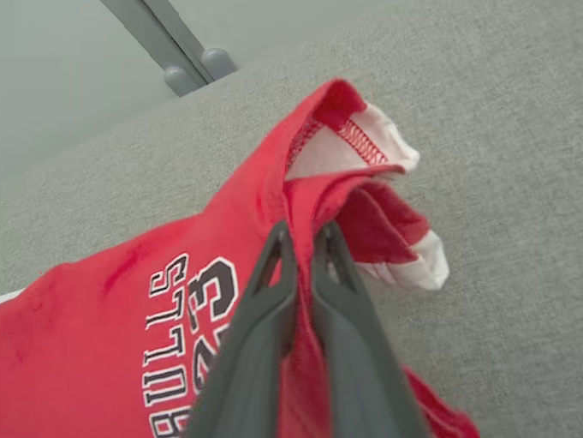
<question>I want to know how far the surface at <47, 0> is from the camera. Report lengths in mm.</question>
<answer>541 mm</answer>
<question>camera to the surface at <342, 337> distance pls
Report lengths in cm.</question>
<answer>7.2 cm</answer>
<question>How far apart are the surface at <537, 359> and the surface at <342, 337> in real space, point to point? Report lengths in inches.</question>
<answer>4.8 in</answer>
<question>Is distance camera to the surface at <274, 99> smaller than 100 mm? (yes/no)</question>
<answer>no</answer>
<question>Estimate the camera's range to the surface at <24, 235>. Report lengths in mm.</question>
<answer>344 mm</answer>
